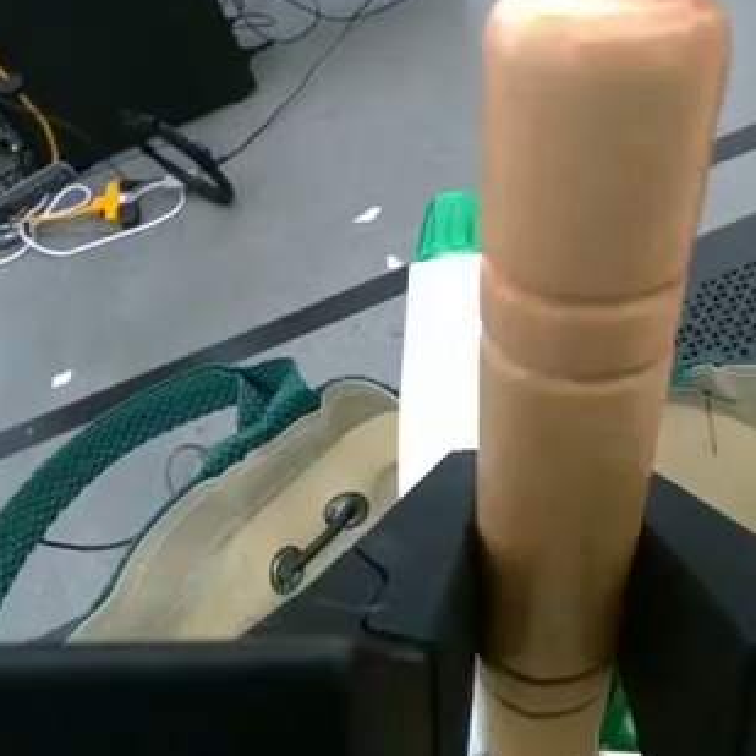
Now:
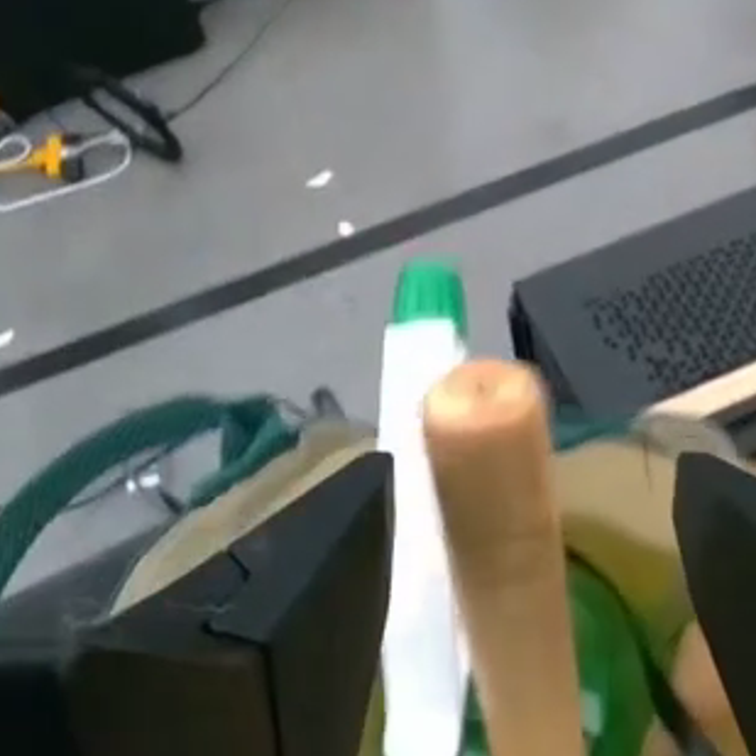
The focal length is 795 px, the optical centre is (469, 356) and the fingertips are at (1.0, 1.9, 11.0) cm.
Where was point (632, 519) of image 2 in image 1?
[694, 486]
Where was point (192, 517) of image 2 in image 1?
[201, 489]
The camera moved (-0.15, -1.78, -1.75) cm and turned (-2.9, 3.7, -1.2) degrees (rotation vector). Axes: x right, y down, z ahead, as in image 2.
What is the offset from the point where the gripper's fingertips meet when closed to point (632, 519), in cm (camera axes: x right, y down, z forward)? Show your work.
Match in image 1: (694, 486)
Lens distortion: small
With the camera's turn undone = (694, 486) rotated by (2.9, -3.7, 1.2) degrees = (636, 447)
Parallax in y = 447 - 519 = -72 px
Pixels from centre = 447 - 356 = 91 px
Depth = (focal length * move down - pixels from centre * move ahead) / parallax = (795 * (-1.78) - 91 * (-1.75)) / (-72) = (-1415.1 - (-159.25)) / (-72) = -1255.85 / (-72) = 17.4 cm
Right of the camera = (x - centre x) * depth / focal length = (632 - 469) * 17.4 / 795 = 3.6 cm
Down from the camera = (y - centre y) * depth / focal length = (519 - 356) * 17.4 / 795 = 3.6 cm
From the fingertips = (right, down, depth) - fingertips = (3.6, 3.6, 17.4) - (1.0, 1.9, 11.0) = (2.6, 1.7, 6.4) cm
Is that point where the fingertips would close? no
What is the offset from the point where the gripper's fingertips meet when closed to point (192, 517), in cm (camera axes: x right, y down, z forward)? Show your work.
Match in image 1: (201, 489)
Lens distortion: small
With the camera's turn undone = (201, 489) rotated by (2.9, -3.7, 1.2) degrees = (142, 444)
Parallax in y = 444 - 517 = -73 px
Pixels from centre = 444 - 356 = 88 px
Depth = (focal length * move down - pixels from centre * move ahead) / parallax = (795 * (-1.78) - 88 * (-1.75)) / (-73) = (-1415.1 - (-154)) / (-73) = -1261.1 / (-73) = 17.3 cm
Right of the camera = (x - centre x) * depth / focal length = (192 - 469) * 17.3 / 795 = -6.0 cm
Down from the camera = (y - centre y) * depth / focal length = (517 - 356) * 17.3 / 795 = 3.5 cm
From the fingertips = (right, down, depth) - fingertips = (-6.0, 3.5, 17.3) - (1.0, 1.9, 11.0) = (-7.0, 1.6, 6.3) cm
Is that point where the fingertips would close? no
